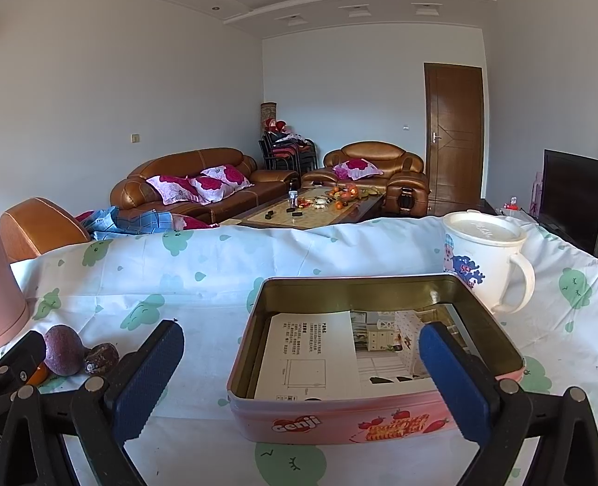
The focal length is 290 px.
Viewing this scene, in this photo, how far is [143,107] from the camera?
7.968ft

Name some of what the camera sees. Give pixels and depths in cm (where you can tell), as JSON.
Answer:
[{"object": "white lidded mug", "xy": [486, 260], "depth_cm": 23.1}, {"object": "pink tin", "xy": [372, 418], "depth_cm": 14.1}, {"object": "purple fruit", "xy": [63, 349]}]

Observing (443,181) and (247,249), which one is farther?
(443,181)

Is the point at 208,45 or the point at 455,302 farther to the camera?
the point at 208,45

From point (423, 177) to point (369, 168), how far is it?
690mm

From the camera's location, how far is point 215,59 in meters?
3.210

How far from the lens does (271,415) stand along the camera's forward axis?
0.142 metres

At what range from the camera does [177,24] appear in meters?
2.472

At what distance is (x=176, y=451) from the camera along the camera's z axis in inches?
5.53

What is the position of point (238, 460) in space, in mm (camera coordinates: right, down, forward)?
(-39, 139, 141)

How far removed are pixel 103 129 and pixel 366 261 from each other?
2.798 m

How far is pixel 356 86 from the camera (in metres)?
3.784

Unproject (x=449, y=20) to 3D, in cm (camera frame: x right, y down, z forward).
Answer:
(215.4, -318.9, 272.2)

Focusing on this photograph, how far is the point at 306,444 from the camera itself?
0.153 metres

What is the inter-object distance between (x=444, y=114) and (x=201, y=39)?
3.542 meters

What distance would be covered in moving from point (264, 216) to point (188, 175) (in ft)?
4.705

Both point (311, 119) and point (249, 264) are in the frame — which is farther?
point (311, 119)

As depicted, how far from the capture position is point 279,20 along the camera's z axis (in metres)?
3.267
